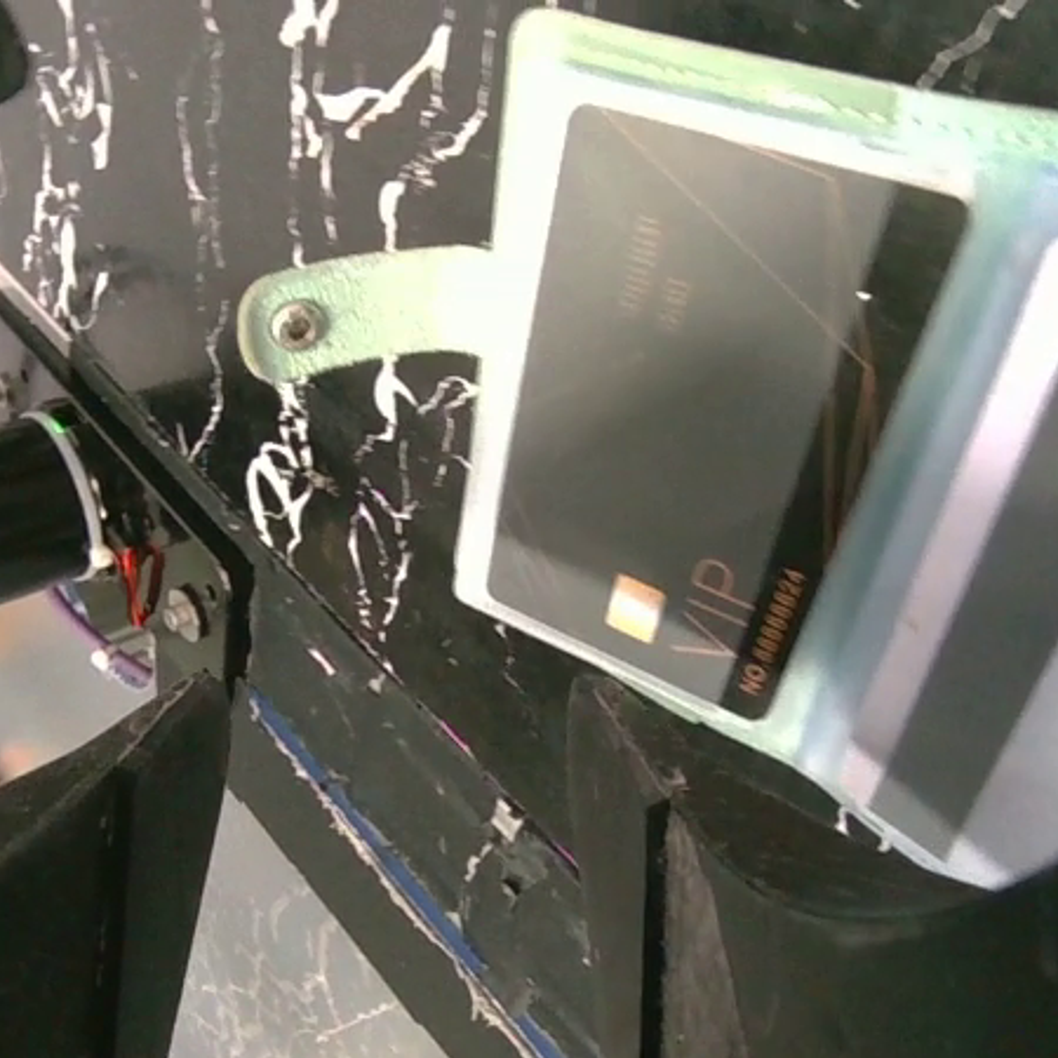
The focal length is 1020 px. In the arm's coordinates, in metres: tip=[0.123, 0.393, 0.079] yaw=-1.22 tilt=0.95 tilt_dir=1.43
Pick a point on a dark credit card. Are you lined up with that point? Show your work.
Dark credit card: at (744, 276)
Going straight down, the gripper lands at: (595, 602)
Error right in the image ≈ 0.020 m
Error up in the image ≈ 0.057 m
Image right, in the arm's axes = (cos(yaw), sin(yaw)) = (cos(-1.22), sin(-1.22)) = (0.344, -0.939)
Image up, in the arm's axes = (-sin(yaw), cos(yaw)) = (0.939, 0.344)
Move = error right × image right + error up × image up = 0.020 × (0.344, -0.939) + 0.057 × (0.939, 0.344) = (0.060, 0.001) m
Goal = tip + move = (0.123, 0.393) + (0.060, 0.001) = (0.183, 0.394) m
Distance to move = √(0.060² + 0.001²) = 0.060 m
Lined up (within 0.02 m)? 0.060 ≥ 0.02, so no
